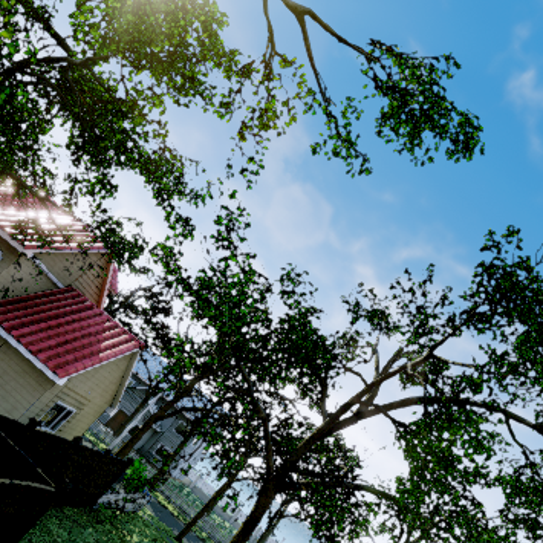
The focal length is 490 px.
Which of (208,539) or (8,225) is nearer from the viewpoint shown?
(8,225)

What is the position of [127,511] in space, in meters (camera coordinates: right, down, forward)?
(-7.40, 12.82, 26.96)

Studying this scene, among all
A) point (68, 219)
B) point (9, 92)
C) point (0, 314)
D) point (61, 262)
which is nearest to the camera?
point (9, 92)

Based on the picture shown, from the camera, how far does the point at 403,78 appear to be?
1789cm

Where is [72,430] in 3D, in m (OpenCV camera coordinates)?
(-9.55, 7.90, 25.50)

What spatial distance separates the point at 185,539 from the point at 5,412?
18.0m

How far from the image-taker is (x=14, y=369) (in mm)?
22166

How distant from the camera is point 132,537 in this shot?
897 inches

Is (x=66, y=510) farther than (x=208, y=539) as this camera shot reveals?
No

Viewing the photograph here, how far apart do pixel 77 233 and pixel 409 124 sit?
58.0ft

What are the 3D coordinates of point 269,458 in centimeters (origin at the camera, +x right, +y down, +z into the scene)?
(5, 500, 1307)

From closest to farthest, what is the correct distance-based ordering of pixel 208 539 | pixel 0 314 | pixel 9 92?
pixel 9 92 < pixel 0 314 < pixel 208 539

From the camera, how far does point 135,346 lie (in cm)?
2518

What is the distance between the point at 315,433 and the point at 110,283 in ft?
65.3

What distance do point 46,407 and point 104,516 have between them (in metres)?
5.47

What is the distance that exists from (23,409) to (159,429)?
35.3m

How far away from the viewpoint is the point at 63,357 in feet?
73.3

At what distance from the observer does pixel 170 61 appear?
13.2 metres

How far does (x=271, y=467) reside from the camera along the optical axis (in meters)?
13.1

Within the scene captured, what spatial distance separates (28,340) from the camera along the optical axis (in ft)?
73.3

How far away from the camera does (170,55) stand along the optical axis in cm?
1230

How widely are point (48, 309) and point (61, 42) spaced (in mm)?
11817

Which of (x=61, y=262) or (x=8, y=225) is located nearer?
(x=8, y=225)
